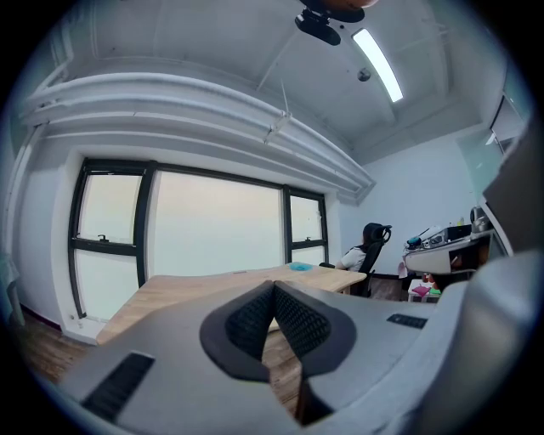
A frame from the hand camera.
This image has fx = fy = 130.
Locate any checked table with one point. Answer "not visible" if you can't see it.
not visible
Where in the image can you see any table? Answer "not visible" if you can't see it.
178,294
Depth of point 172,184 from the viewer?
1100 mm
I want to know how far point 201,264 is from point 341,159.
2058 mm
